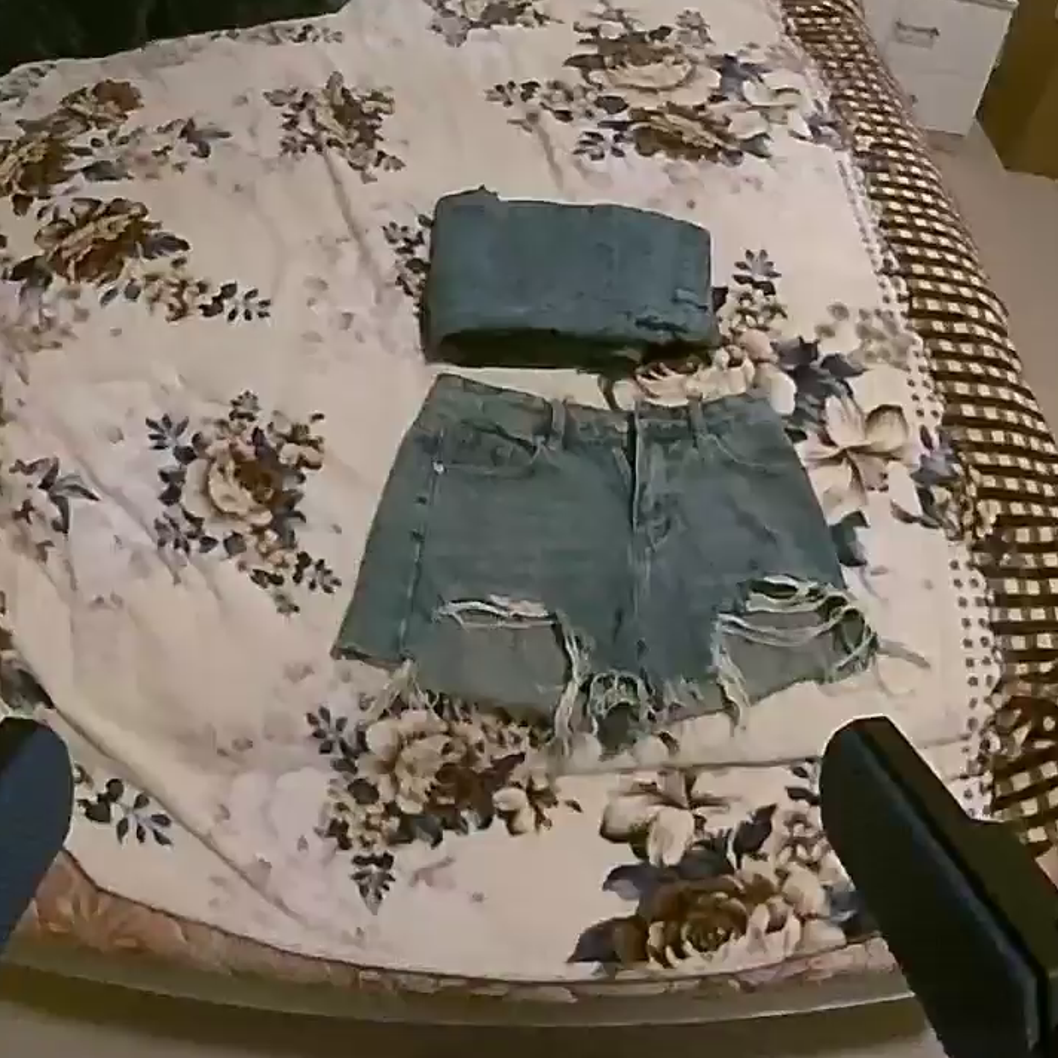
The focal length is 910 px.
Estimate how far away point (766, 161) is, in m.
1.089
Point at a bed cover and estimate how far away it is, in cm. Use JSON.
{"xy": [45, 416], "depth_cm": 90.7}
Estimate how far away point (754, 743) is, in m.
0.719
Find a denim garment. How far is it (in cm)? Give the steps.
Location: (598, 571)
Edge pixels: (364, 556), (843, 589)
Size in the image = √((843 - 364)² + (589 - 556)²) = 480 px
Physical size ≈ 43.8 cm
Distance from the camera = focal length · physical size / size in the image = 910 · 43.8 / 480 = 83.0 cm
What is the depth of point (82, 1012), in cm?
97.8
